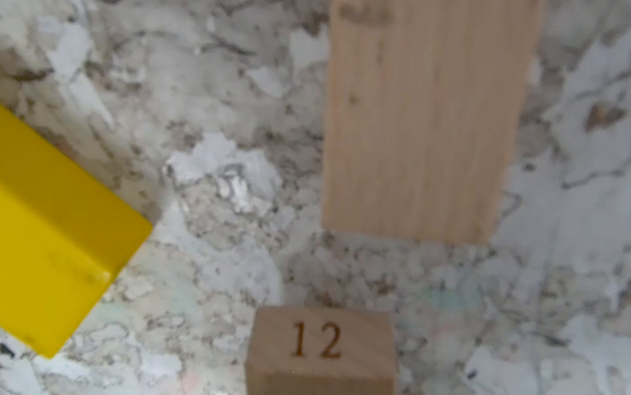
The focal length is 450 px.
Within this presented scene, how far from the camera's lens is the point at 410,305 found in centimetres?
9.0

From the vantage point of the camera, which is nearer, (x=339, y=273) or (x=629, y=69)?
(x=629, y=69)

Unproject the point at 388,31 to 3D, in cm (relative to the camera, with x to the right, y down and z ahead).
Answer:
(0.9, -1.9, 5.5)

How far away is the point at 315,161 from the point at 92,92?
0.04 meters

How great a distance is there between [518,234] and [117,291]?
82 mm

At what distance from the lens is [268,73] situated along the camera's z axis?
0.07 metres

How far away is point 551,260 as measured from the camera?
0.268 ft

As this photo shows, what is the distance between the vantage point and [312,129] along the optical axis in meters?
0.08

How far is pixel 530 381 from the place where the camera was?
0.310ft

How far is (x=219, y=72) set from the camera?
0.07 metres

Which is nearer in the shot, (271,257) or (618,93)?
(618,93)

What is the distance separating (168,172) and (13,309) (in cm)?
3.7

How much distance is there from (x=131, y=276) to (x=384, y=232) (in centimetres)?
5.8

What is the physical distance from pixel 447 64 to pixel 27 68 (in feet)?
0.23

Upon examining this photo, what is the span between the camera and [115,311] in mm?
100

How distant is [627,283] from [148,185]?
0.291ft

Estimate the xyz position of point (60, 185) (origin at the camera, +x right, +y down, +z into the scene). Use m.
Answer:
(-0.045, -0.002, 0.079)

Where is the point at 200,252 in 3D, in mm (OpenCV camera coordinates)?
(-23, 10, 90)

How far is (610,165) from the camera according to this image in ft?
0.24

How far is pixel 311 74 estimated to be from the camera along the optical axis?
0.07m
